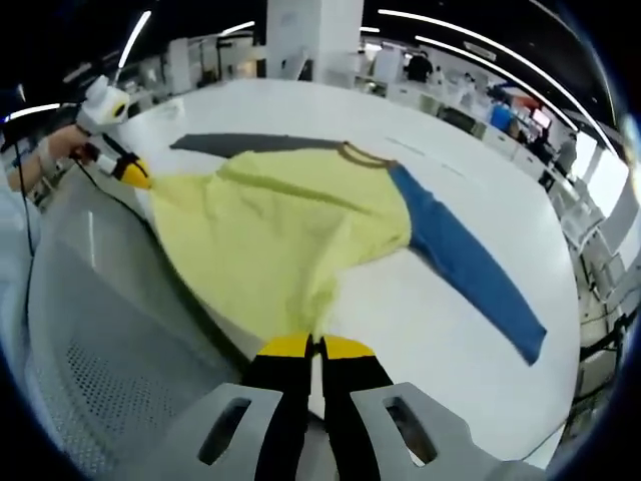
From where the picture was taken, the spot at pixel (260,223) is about 27.5 centimeters away.
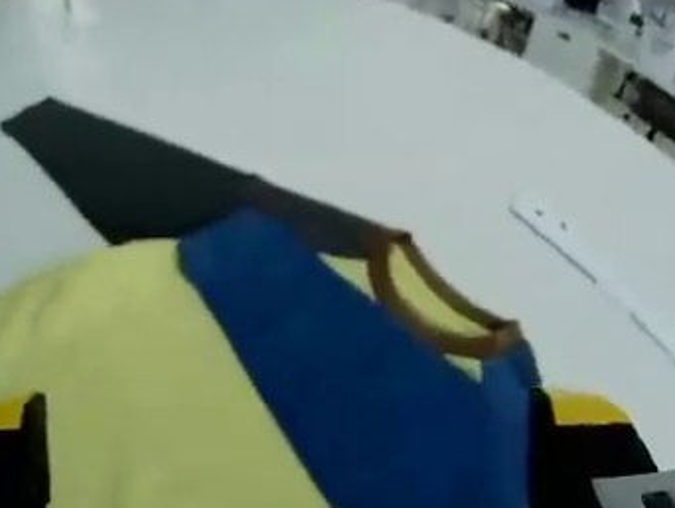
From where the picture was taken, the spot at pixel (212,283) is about 28.9 centimeters away.
